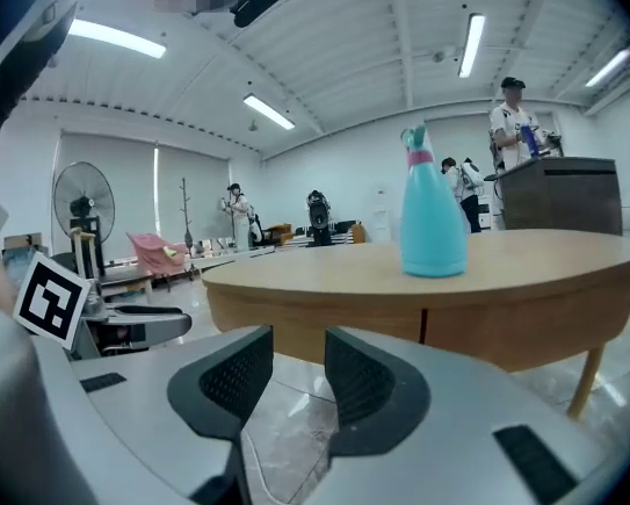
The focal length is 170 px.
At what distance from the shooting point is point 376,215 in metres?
3.03

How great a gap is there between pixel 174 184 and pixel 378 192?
3721mm

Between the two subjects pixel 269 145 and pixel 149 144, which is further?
pixel 269 145

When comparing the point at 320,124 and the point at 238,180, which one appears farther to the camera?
the point at 238,180

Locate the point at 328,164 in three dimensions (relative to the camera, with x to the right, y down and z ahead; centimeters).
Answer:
(32.2, -188.5, 349.0)

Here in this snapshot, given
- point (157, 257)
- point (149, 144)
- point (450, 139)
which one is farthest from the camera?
point (450, 139)

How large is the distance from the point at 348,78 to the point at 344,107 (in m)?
0.73

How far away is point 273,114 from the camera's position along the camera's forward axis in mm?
2175

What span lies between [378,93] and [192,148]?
3548 millimetres

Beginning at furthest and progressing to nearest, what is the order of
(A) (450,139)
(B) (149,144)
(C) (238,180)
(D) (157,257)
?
(C) (238,180) → (A) (450,139) → (B) (149,144) → (D) (157,257)

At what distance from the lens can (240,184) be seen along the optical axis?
11.759ft

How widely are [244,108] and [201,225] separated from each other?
2.29m

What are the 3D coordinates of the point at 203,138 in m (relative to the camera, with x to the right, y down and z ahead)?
(-2.161, -2.221, 2.626)

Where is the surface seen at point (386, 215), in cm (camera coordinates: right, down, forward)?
(127.4, -63.8, 295.1)

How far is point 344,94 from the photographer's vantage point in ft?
7.54

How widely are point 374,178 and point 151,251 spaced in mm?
3766

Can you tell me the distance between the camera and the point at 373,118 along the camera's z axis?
9.177 ft

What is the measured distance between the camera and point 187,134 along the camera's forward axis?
2.32 meters

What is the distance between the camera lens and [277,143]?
12.197 ft

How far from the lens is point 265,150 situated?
12.862 feet

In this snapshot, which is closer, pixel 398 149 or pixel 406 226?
pixel 406 226

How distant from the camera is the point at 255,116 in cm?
254.9

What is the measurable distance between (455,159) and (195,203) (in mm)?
4933
